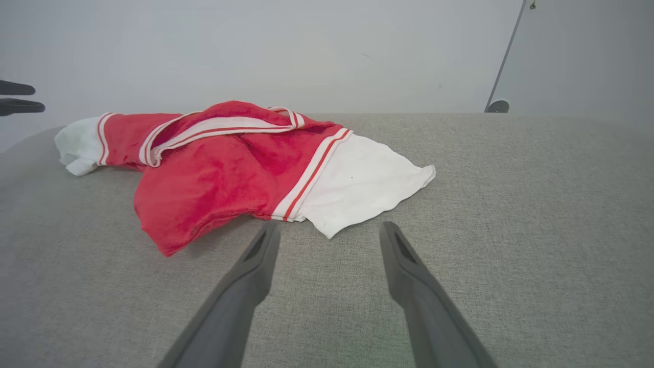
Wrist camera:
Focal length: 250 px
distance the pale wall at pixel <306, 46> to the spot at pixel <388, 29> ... 15.3 centimetres.
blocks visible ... No.
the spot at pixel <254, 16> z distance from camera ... 46.2 centimetres.
